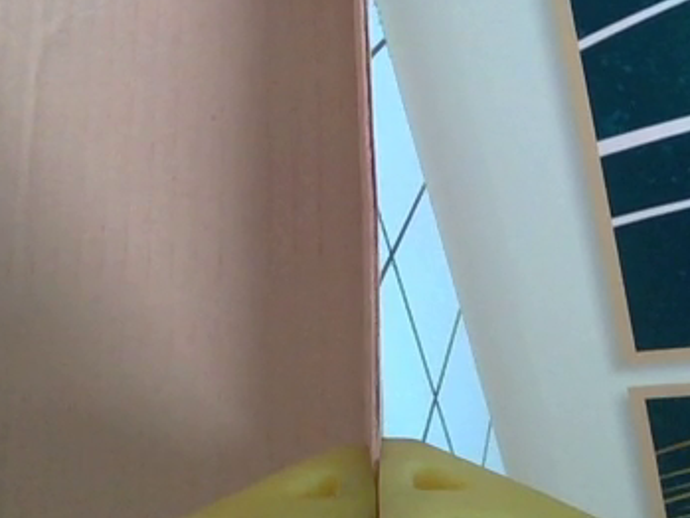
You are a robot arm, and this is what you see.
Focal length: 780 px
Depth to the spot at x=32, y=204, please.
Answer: 0.166m.
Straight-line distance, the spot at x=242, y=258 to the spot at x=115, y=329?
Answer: 0.030m.
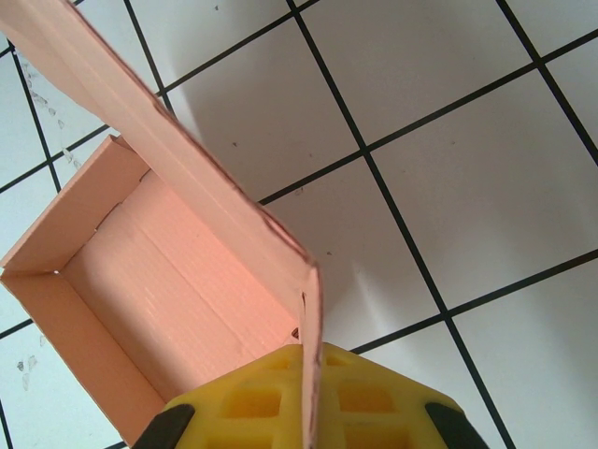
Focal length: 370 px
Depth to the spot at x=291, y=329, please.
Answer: 0.212m.
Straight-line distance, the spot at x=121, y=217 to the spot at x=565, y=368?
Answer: 0.265m.
